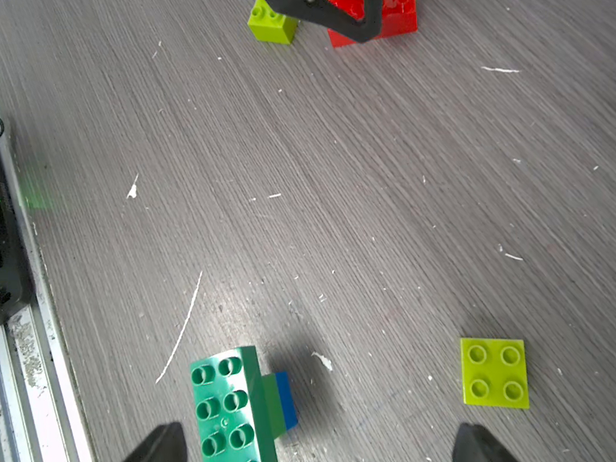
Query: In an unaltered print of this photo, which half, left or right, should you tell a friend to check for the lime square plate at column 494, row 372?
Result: right
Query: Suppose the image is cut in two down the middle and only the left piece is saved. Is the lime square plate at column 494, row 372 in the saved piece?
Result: no
